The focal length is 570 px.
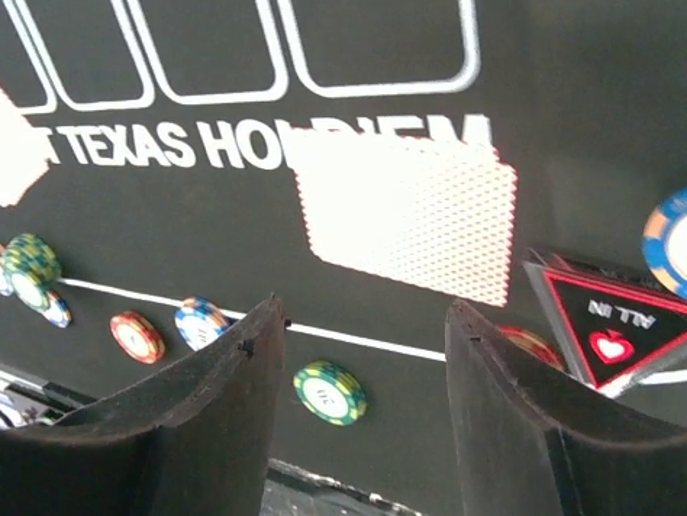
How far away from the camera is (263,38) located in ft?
0.715

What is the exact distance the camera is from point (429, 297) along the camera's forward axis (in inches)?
9.71

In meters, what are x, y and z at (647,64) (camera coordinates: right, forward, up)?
(0.086, 0.155, 0.055)

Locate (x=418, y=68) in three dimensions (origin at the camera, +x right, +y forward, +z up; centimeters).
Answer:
(2.6, 19.2, 6.5)

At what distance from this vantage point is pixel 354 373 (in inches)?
11.96

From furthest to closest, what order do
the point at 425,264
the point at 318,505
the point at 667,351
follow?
1. the point at 318,505
2. the point at 425,264
3. the point at 667,351

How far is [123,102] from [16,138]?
11.5 centimetres

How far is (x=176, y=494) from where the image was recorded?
0.068 m

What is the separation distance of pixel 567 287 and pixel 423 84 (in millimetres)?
88

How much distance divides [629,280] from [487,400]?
12.5cm

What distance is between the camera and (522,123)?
18.4 cm

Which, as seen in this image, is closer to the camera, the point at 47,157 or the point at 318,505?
the point at 47,157

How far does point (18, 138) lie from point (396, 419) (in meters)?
0.279

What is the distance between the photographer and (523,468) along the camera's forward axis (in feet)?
0.241

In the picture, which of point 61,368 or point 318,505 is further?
point 61,368

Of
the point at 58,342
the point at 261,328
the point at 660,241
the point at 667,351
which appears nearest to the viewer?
the point at 261,328

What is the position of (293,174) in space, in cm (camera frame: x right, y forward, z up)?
(-2.1, 24.8, 3.6)

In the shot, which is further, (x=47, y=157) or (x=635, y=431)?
(x=47, y=157)

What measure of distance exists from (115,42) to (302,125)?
10.3 cm

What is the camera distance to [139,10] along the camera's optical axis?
24.2cm

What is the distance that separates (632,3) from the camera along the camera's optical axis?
149 mm

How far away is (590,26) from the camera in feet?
0.516

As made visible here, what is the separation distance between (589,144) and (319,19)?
0.103 m
